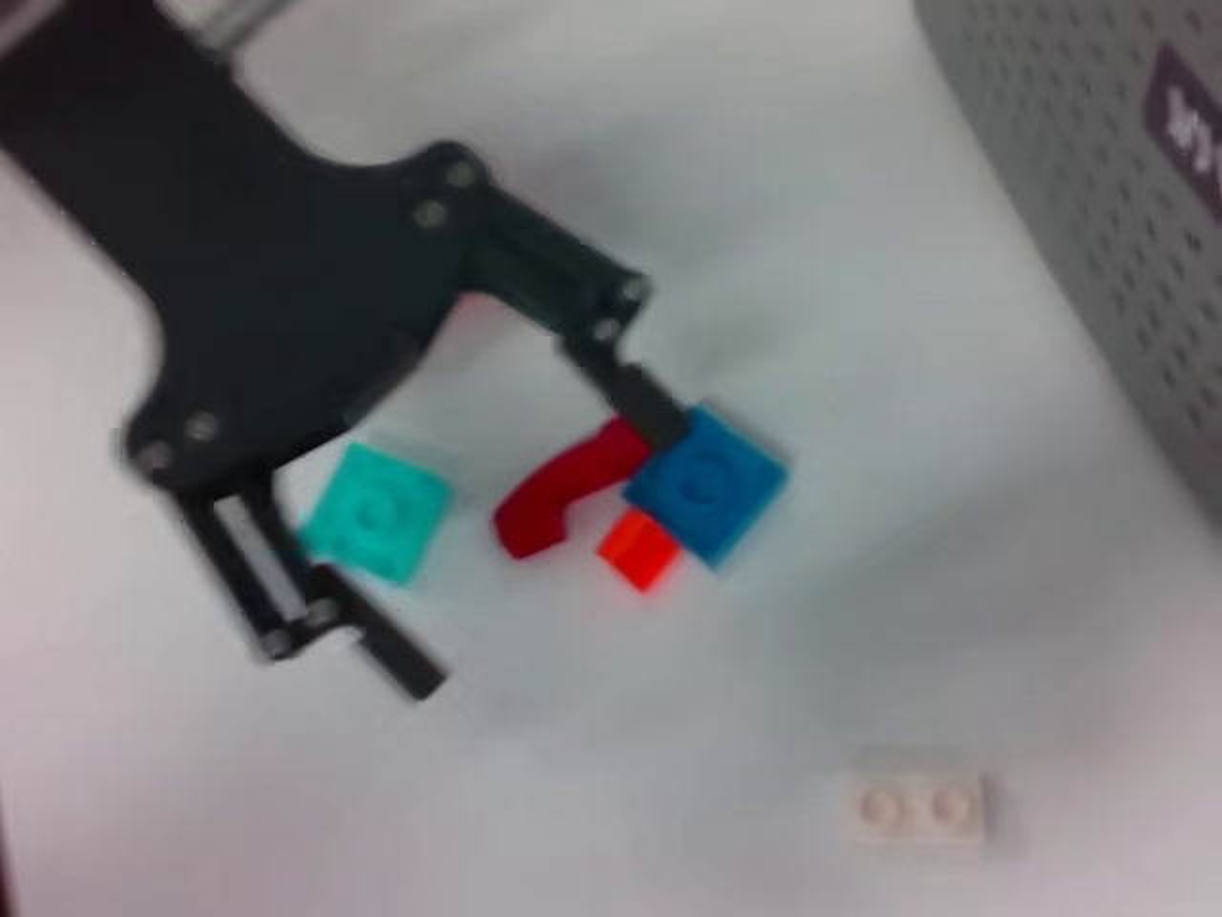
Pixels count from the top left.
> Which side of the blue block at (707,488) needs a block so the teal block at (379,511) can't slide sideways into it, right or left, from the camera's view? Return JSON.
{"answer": "left"}
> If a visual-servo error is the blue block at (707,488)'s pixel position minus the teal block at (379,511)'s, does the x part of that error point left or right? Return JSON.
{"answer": "right"}
